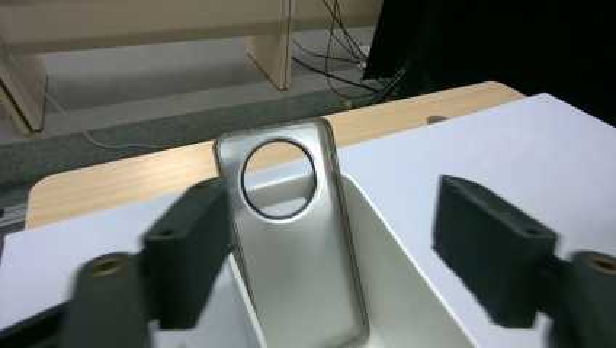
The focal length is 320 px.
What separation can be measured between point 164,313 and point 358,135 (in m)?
0.417

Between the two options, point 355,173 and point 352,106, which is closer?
point 355,173

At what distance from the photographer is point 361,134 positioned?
1.527ft

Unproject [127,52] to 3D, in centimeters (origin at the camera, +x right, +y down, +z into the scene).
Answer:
(-116.1, -78.4, 201.2)

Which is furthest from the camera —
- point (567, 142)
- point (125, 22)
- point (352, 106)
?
point (352, 106)

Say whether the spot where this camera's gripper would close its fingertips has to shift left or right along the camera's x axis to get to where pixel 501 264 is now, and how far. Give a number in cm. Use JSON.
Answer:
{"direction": "right", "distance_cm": 3.5}

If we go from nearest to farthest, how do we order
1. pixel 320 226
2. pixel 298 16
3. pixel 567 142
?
pixel 320 226 → pixel 567 142 → pixel 298 16

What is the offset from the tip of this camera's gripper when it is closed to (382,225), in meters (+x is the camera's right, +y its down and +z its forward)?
(0.037, 0.024, 0.082)

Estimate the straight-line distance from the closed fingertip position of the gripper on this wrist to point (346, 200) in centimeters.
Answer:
11.4

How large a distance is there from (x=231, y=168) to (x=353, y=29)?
1914 mm

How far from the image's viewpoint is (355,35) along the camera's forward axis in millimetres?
1876

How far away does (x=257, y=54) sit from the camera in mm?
1956

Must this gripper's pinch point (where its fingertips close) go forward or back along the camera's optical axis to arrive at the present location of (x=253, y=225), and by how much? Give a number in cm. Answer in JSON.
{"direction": "forward", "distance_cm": 8.3}

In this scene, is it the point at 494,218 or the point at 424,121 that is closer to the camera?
the point at 494,218

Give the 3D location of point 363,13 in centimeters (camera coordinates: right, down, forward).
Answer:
(29.6, -85.0, 165.6)

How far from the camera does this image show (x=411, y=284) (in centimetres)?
17.9

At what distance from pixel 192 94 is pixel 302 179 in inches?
65.95

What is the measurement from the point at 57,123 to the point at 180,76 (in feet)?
2.196

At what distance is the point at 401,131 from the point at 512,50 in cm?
90.8

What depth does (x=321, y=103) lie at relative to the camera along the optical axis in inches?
69.27

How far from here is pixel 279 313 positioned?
20.7 centimetres

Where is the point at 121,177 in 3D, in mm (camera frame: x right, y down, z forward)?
(-215, 4, 362)

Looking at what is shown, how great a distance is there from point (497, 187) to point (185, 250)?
15.95 inches

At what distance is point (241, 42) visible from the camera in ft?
7.437

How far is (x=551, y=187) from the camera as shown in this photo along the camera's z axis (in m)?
0.389

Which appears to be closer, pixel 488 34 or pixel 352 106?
pixel 488 34

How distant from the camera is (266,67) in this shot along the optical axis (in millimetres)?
1889
